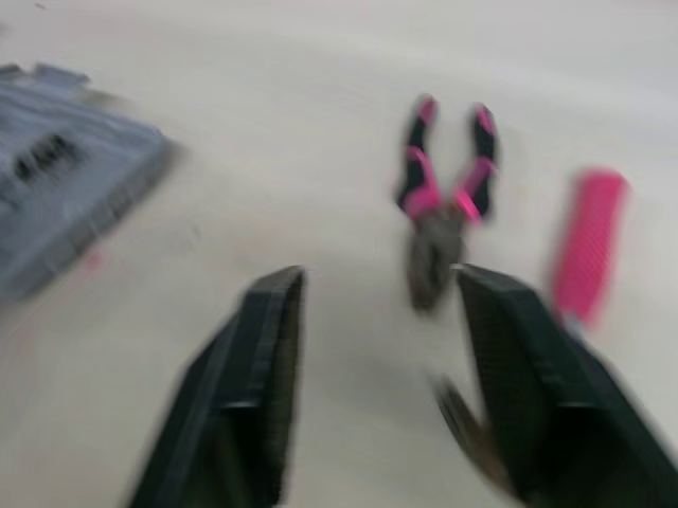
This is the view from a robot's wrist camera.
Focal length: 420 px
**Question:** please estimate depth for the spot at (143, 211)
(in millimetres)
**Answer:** About 219 mm.

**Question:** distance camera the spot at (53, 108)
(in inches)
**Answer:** About 9.7 in.

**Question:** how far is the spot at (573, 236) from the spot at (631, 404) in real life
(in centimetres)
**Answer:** About 15.8 cm.

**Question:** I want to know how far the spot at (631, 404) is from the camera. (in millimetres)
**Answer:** About 63 mm.

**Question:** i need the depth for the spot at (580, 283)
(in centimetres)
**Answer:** About 18.1 cm.

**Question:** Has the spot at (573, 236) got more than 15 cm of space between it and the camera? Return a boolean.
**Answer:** True

